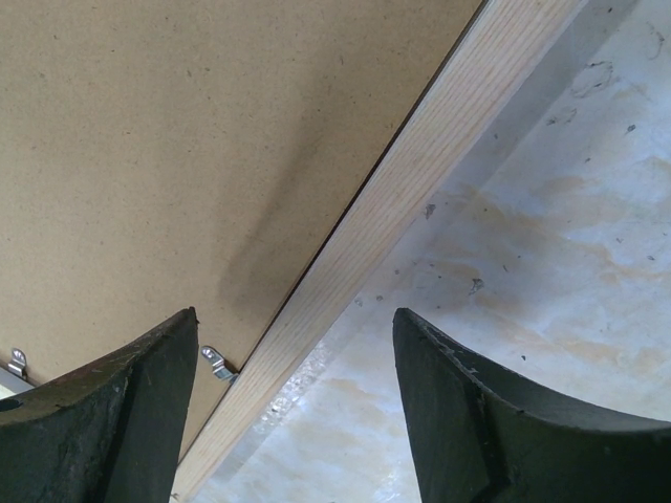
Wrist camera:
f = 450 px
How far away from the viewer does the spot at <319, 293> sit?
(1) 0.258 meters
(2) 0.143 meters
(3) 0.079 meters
2
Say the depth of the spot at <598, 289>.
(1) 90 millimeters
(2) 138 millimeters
2
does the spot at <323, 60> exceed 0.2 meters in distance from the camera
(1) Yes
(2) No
2
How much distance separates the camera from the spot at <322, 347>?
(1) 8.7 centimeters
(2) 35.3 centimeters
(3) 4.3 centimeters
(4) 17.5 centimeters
4
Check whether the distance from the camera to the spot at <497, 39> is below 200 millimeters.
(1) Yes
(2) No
1
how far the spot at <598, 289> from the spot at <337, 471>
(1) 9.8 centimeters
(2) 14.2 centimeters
2
